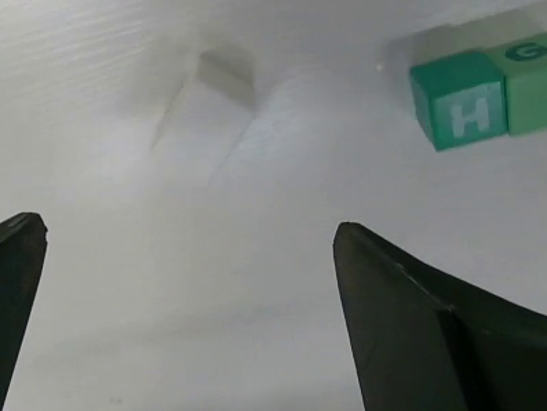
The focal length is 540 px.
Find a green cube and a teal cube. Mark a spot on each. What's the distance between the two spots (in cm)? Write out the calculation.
Green cube: at (543, 71), depth ≈ 19.7 cm
Teal cube: at (460, 87), depth ≈ 20.4 cm
Difference across the image ≈ 2.8 cm
Depth difference = 20.4 - 19.7 = 0.7 cm
Distance = sqrt(difference across the image^2 + depth difference^2) = sqrt(2.8^2 + 0.7^2) = 2.9 cm
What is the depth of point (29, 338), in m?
0.343
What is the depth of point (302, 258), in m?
0.293
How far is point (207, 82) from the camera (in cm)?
24.0
